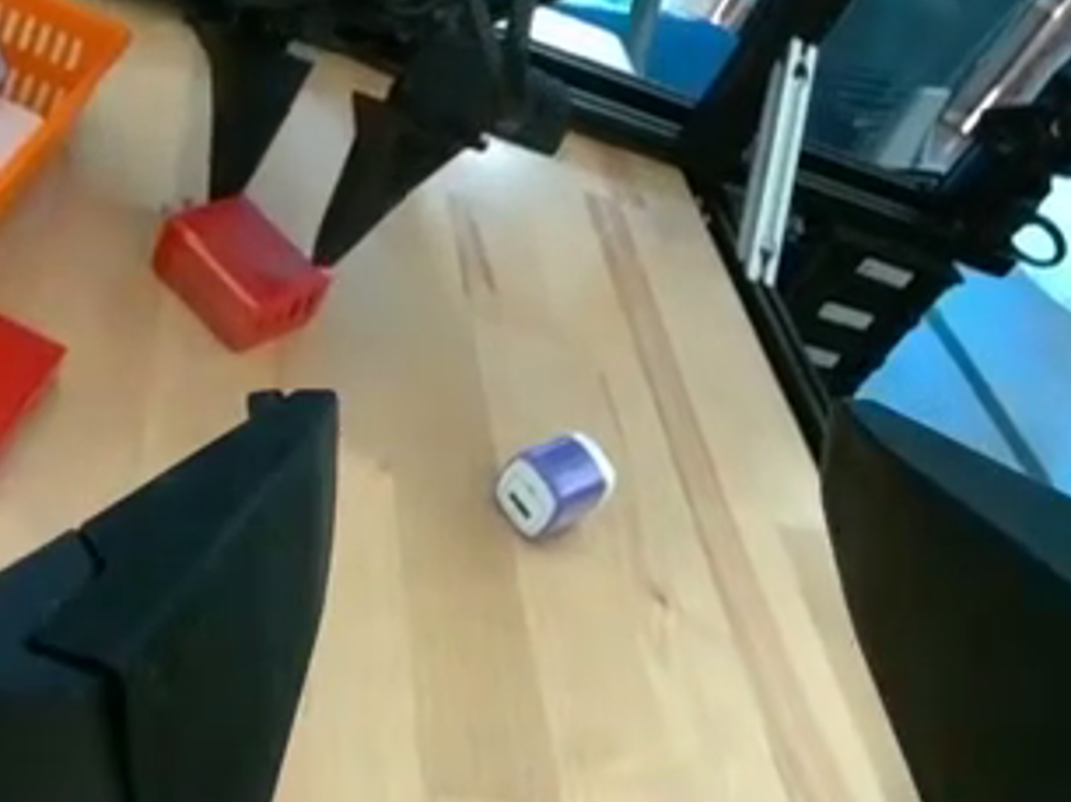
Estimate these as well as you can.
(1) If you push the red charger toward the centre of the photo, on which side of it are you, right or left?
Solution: left
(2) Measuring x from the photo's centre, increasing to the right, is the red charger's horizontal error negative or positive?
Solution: negative
